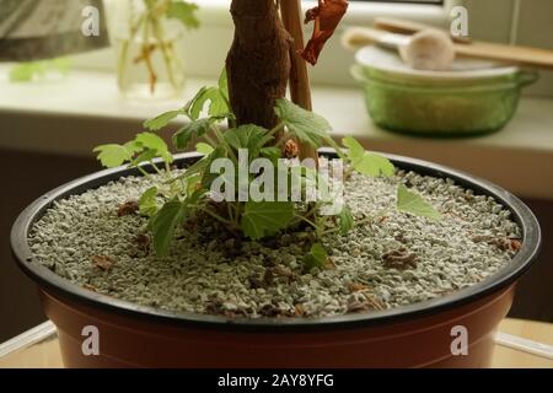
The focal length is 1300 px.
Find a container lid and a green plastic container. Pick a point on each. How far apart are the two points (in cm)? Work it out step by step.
Container lid: at (407, 71), depth ≈ 122.7 cm
Green plastic container: at (443, 101), depth ≈ 123.6 cm
Difference in the image plane ≈ 4.4 cm
Depth difference = 123.6 - 122.7 = 0.9 cm
Total distance = √(difference in the image plane² + depth difference²) = √(4.4² + 0.9²) = 4.5 cm
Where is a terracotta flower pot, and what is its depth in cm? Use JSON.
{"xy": [280, 333], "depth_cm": 71.9}
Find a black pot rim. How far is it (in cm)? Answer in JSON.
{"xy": [280, 326], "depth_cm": 71.7}
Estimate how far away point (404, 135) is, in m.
1.272
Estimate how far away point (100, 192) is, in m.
0.953
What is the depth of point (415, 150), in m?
1.250
